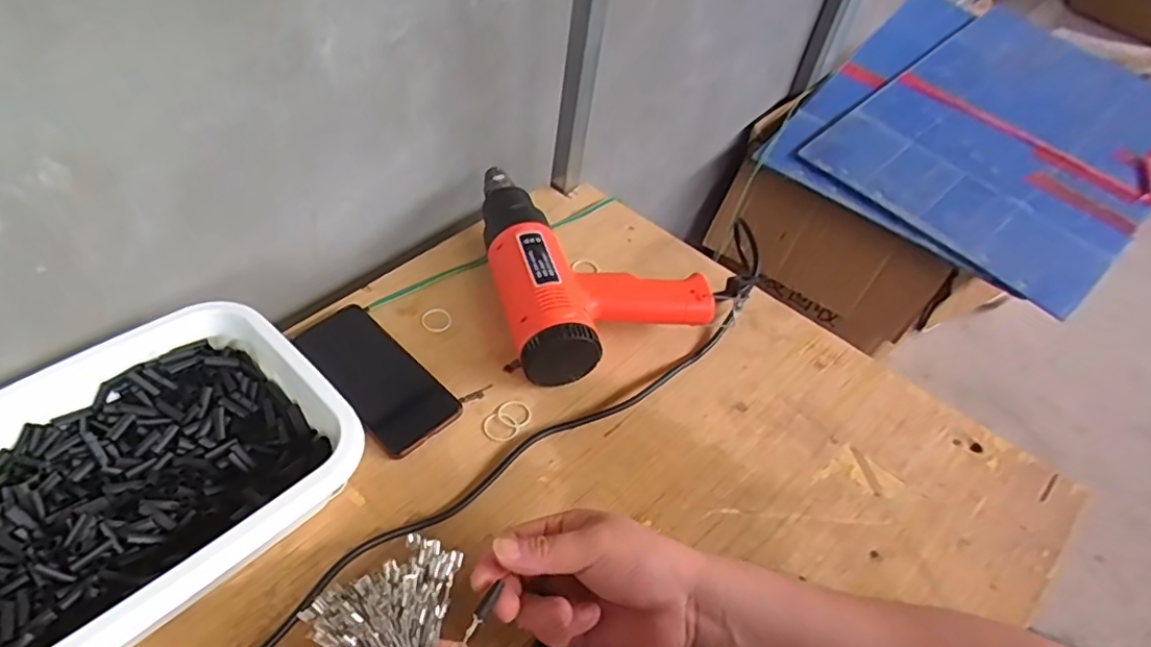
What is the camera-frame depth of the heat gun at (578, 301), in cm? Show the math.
Edges: (483, 189), (716, 312)
Actual size across the view ≈ 26.4 cm
Apparent size = √((716 - 483)² + (312 - 189)²) = 263 px
Focal length ≈ 620 px
Depth = focal length · actual size / apparent size = 620 · 26.4 / 263 = 62.2 cm
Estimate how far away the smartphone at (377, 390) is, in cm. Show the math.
Edges: (324, 318), (430, 436)
Actual size across the view ≈ 14.3 cm
Apparent size = √((430 - 324)² + (436 - 318)²) = 159 px
Depth = focal length · actual size / apparent size = 620 · 14.3 / 159 = 55.8 cm
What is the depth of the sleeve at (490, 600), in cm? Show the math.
Edges: (503, 580), (478, 619)
Actual size across the view ≈ 2.8 cm
Apparent size = √((503 - 478)² + (619 - 580)²) = 46 px
Depth = focal length · actual size / apparent size = 620 · 2.8 / 46 = 37.7 cm
